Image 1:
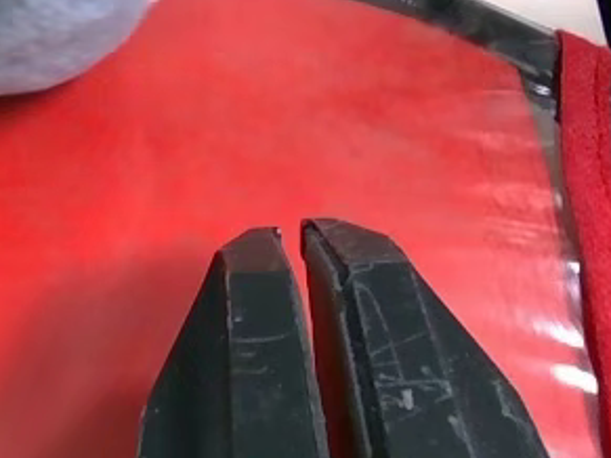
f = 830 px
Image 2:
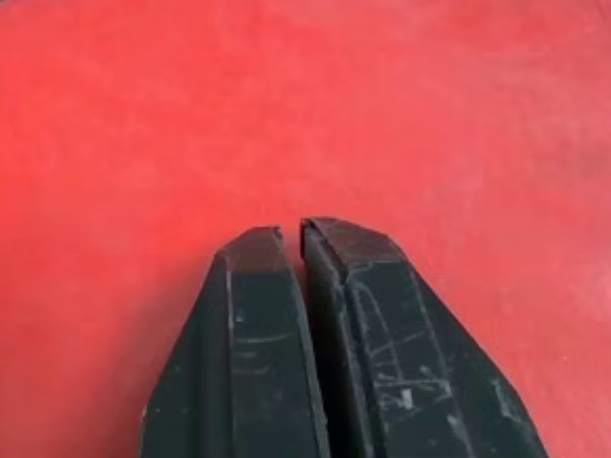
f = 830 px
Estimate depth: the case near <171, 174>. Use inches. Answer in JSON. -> {"answer_in": 4.5}
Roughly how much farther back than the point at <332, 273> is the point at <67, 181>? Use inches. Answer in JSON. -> {"answer_in": 1.1}
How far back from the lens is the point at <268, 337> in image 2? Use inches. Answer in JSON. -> {"answer_in": 2.9}
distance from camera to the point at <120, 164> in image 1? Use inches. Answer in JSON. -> {"answer_in": 5.2}
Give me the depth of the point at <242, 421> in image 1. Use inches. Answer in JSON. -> {"answer_in": 2.6}
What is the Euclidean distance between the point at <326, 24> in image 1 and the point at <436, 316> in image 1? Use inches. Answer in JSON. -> {"answer_in": 4.0}
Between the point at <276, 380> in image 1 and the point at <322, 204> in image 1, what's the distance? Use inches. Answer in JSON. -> {"answer_in": 2.6}
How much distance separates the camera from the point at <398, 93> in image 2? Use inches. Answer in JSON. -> {"answer_in": 5.0}
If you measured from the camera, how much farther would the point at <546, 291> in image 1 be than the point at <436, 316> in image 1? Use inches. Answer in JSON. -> {"answer_in": 2.2}
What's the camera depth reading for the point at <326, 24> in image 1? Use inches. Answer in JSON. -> {"answer_in": 6.5}
